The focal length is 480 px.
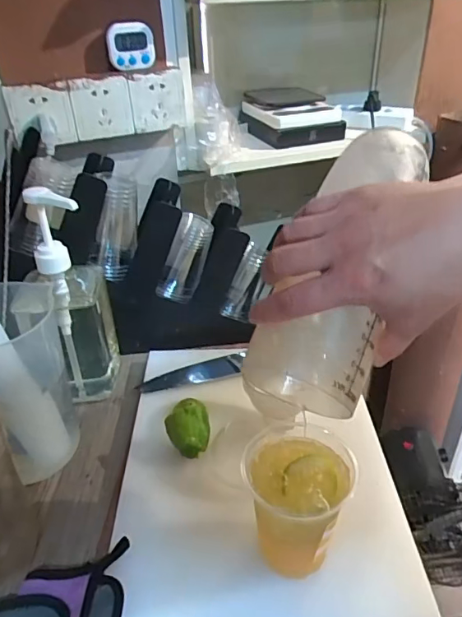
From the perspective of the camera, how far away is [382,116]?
3.050 ft

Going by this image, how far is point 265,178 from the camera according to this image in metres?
1.042

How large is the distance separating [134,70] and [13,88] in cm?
17.8

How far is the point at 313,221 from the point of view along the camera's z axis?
324 millimetres

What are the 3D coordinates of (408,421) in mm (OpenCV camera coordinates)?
(446, 283, 1206)

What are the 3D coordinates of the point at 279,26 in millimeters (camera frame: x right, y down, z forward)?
(94, -543, 927)

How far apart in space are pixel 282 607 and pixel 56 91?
0.701 m

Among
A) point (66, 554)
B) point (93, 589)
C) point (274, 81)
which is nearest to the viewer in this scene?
point (93, 589)

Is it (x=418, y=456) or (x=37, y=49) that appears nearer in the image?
(x=37, y=49)

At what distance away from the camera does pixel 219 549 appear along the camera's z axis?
18.50 inches

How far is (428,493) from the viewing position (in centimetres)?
97.6

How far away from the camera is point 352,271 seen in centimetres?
29.2

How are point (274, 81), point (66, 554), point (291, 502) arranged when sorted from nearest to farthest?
1. point (291, 502)
2. point (66, 554)
3. point (274, 81)

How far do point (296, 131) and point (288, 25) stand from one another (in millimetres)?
241

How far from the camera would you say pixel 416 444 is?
1.097 m

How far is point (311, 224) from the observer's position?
12.74 inches

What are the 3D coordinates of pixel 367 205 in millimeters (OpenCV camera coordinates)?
(85, -65, 302)

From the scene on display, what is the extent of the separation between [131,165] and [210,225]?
20.4 centimetres

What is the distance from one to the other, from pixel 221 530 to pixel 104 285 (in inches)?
14.94

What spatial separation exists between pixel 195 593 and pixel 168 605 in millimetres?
25

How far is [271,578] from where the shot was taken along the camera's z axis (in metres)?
0.444

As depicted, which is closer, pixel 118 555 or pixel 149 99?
pixel 118 555
